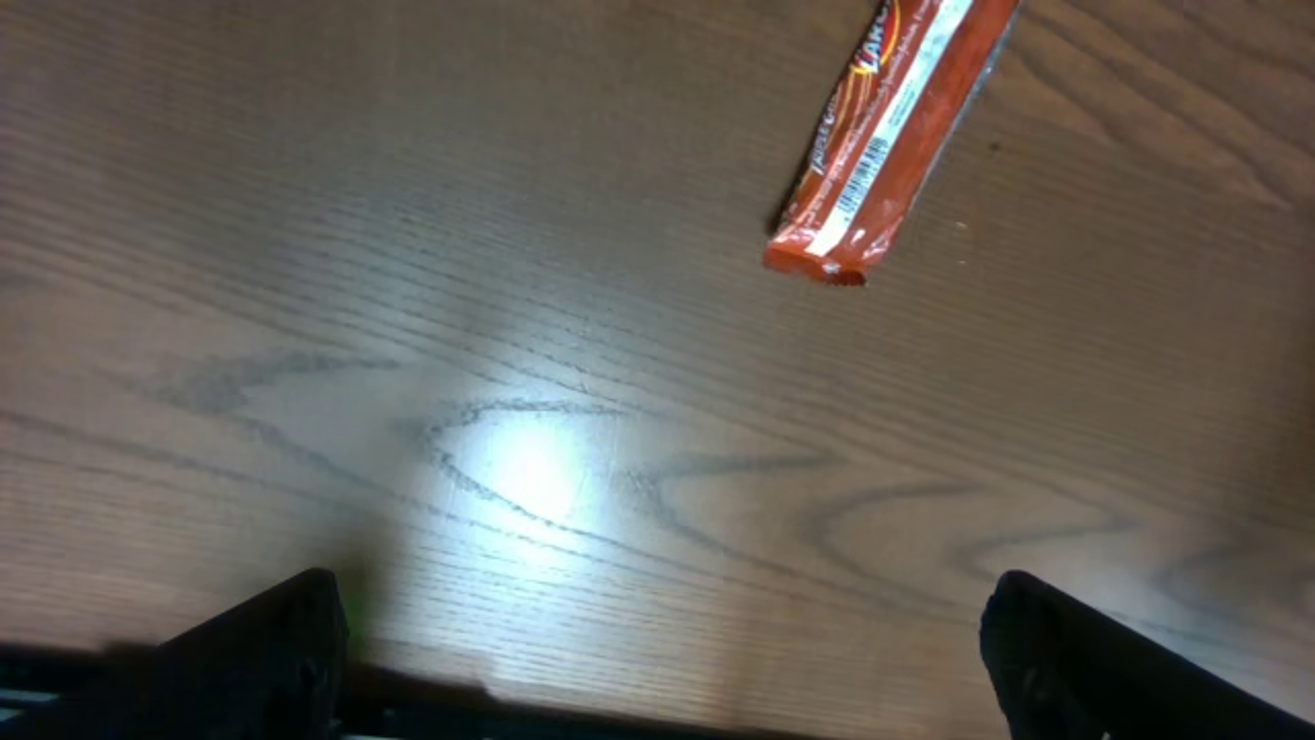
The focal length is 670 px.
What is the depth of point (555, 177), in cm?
27.8
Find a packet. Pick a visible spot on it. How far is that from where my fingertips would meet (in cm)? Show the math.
Where the fingertips would meet: pixel (655, 607), depth ≈ 9.5 cm
Packet: pixel (925, 58), depth ≈ 25.3 cm
Ahead = object depth - fingertip depth = 25.3 - 9.5 = 15.8 cm
Right of the fingertips ≈ 10.2 cm
Down from the fingertips ≈ -15.3 cm
Total distance = √(ahead² + right² + down²) = √(15.8² + 10.2² + (-15.3)²) = 24.2 cm
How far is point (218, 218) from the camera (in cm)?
27.0
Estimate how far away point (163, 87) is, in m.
0.25
